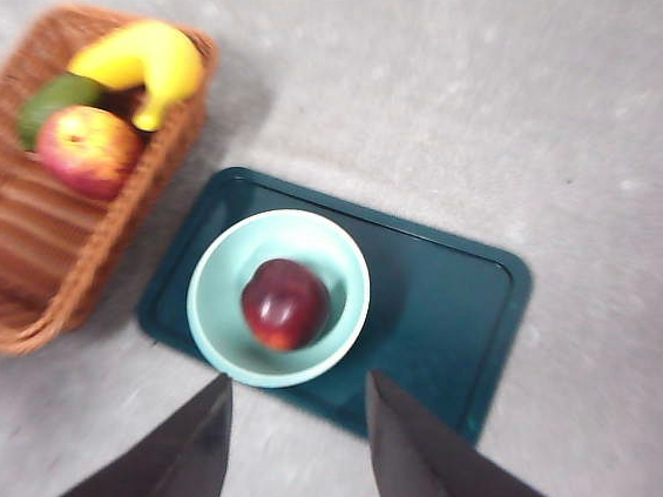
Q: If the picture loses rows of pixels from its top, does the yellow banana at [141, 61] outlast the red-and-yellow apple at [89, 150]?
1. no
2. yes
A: 1. no
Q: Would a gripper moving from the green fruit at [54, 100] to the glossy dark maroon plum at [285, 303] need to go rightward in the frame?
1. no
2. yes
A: 2. yes
